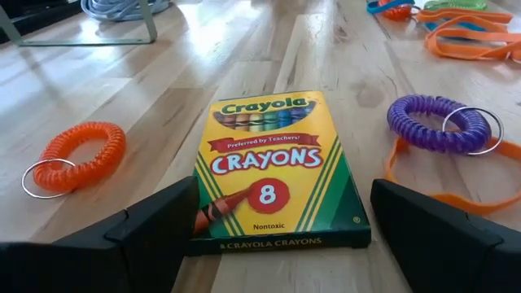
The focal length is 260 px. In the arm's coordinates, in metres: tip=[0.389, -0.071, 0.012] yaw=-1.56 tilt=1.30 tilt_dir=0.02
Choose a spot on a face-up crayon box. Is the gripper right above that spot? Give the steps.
Face-up crayon box: pixel (281, 203)
Spot straight below the gripper: (286, 194)
Gap right in the picture ≈ -0.002 m
Gap up in the picture ≈ -0.006 m
Picture right, in the arm's axes = (cos(yaw), sin(yaw)) = (cos(-1.56), sin(-1.56)) = (0.011, -1.000)
Picture up, in the arm's axes = (-sin(yaw), cos(yaw)) = (1.000, 0.011)
Move = gap right × picture right + gap up × picture up = -0.002 × (0.011, -1.000) + (-0.006) × (1.000, 0.011) = (-0.006, 0.002) m
New position = tip + move = (0.389, -0.071) + (-0.006, 0.002) = (0.383, -0.069) m
Distance to move = √((-0.006)² + 0.002²) = 0.006 m
Lined up (within 0.02 m)? 0.006 < 0.02, so yes
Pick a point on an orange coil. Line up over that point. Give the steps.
Orange coil: pixel (57, 179)
Spot straight below the gripper: (286, 194)
Gap right in the picture ≈ -0.113 m
Gap up in the picture ≈ 0.019 m
Picture right, in the arm's axes = (cos(yaw), sin(yaw)) = (cos(-1.56), sin(-1.56)) = (0.011, -1.000)
Picture up, in the arm's axes = (-sin(yaw), cos(yaw)) = (1.000, 0.011)
Move = gap right × picture right + gap up × picture up = -0.113 × (0.011, -1.000) + 0.019 × (1.000, 0.011) = (0.018, 0.113) m
New position = tip + move = (0.389, -0.071) + (0.018, 0.113) = (0.407, 0.042) m
Distance to move = √(0.018² + 0.113²) = 0.114 m
Lined up to begin with (within 0.02 m)? 0.114 ≥ 0.02, so no
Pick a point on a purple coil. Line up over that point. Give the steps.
Purple coil: pixel (464, 142)
Spot straight below the gripper: (286, 194)
Gap right in the picture ≈ 0.074 m
Gap up in the picture ≈ 0.011 m
Picture right, in the arm's axes = (cos(yaw), sin(yaw)) = (cos(-1.56), sin(-1.56)) = (0.011, -1.000)
Picture up, in the arm's axes = (-sin(yaw), cos(yaw)) = (1.000, 0.011)
Move = gap right × picture right + gap up × picture up = 0.074 × (0.011, -1.000) + 0.011 × (1.000, 0.011) = (0.012, -0.074) m
New position = tip + move = (0.389, -0.071) + (0.012, -0.074) = (0.401, -0.145) m
Distance to move = √(0.012² + (-0.074)²) = 0.075 m
Lined up to begin with (within 0.02 m)? 0.075 ≥ 0.02, so no
